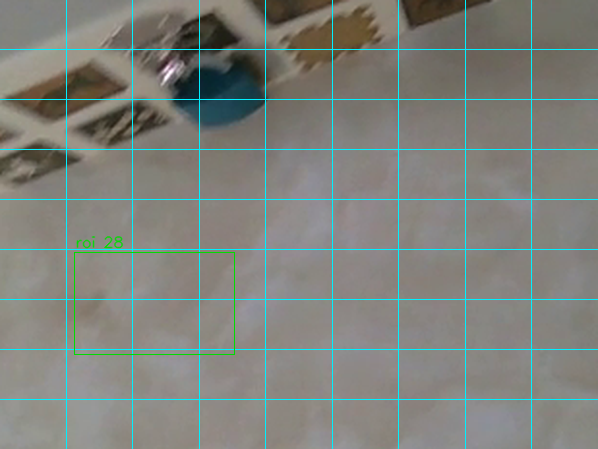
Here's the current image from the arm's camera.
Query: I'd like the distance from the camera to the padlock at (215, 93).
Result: Depth: 22.8 cm.
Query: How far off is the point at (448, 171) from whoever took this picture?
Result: Its depth is about 23.9 cm.
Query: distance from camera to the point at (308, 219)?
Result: The depth is 24.9 cm.
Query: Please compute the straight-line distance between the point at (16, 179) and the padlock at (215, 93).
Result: Somewhere around 9.1 cm.
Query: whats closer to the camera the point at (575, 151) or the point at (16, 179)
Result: the point at (575, 151)
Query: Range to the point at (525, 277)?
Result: That's 22.8 cm.
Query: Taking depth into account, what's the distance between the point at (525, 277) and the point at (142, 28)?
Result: 13.1 cm
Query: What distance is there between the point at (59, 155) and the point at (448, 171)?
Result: Just about 13.2 cm.
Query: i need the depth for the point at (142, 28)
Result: It's about 18.9 cm away.
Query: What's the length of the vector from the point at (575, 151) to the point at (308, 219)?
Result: approx 8.6 cm
